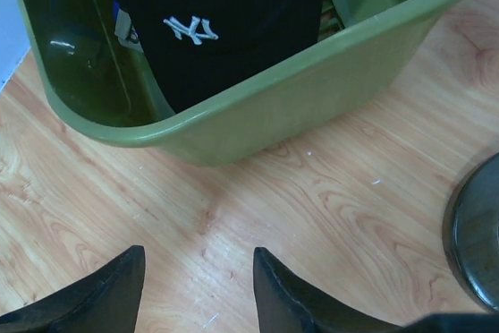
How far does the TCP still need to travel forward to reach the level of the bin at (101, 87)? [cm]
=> 17.1 cm along the approach axis.
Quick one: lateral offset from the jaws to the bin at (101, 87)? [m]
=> Around 0.082 m to the left.
